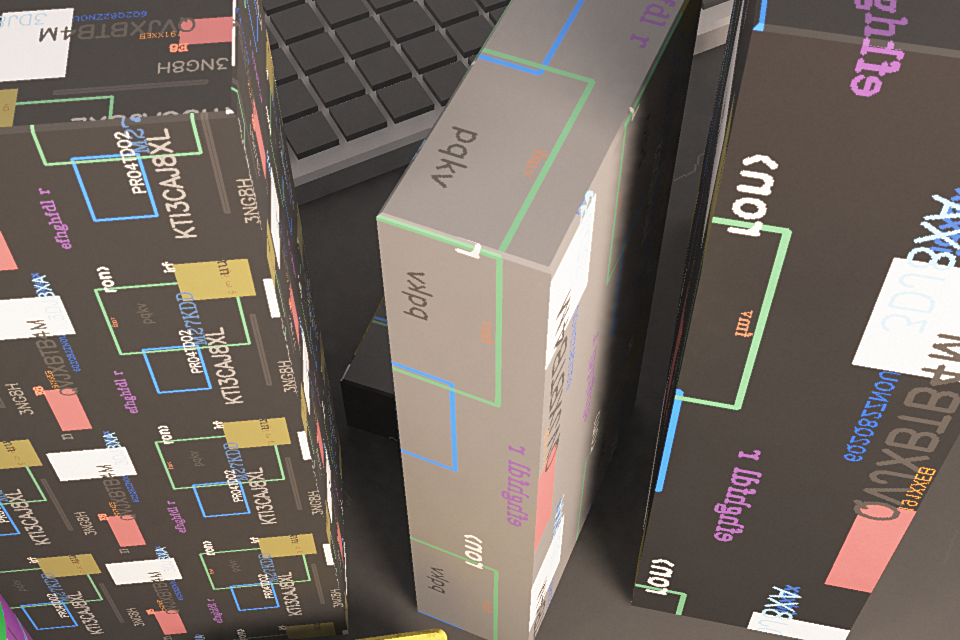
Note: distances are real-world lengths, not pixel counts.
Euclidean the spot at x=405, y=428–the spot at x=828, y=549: 4.5 inches
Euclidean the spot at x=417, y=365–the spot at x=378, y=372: 4.9 inches
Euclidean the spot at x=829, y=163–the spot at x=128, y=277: 4.9 inches
